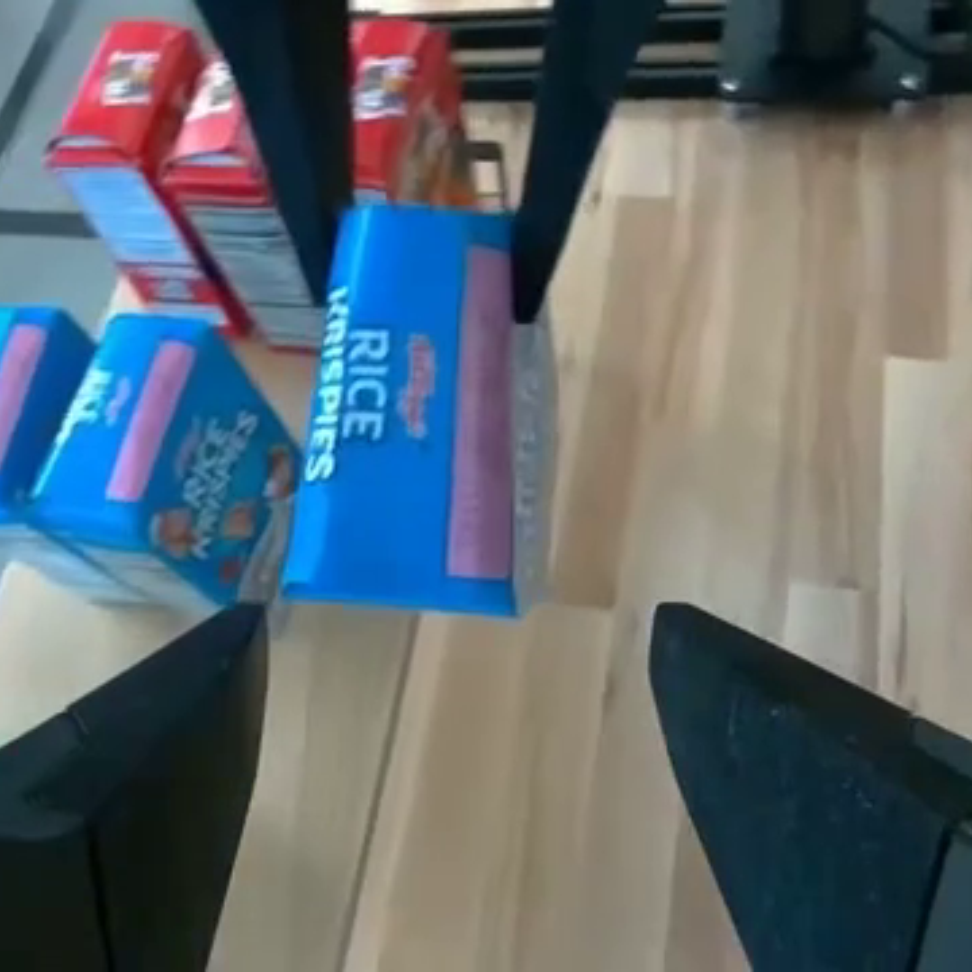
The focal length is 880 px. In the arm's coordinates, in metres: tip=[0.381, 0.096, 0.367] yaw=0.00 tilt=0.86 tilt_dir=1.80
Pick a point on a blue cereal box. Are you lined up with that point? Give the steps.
Blue cereal box: at (419, 535)
Going straight down, the gripper lands at: (610, 870)
Error right in the picture ≈ -0.012 m
Error up in the picture ≈ 0.026 m
Picture right, in the arm's axes = (cos(yaw), sin(yaw)) = (cos(0.00), sin(0.00)) = (1.000, 0.000)
Picture up, in the arm's axes = (-sin(yaw), cos(yaw)) = (0.000, 1.000)
Move = error right × picture right + error up × picture up = -0.012 × (1.000, 0.000) + 0.026 × (0.000, 1.000) = (-0.012, 0.026) m
Goal = tip + move = (0.381, 0.096) + (-0.012, 0.026) = (0.369, 0.122) m
Distance to move = √((-0.012)² + 0.026²) = 0.029 m
Lined up (within 0.02 m)? 0.029 ≥ 0.02, so no
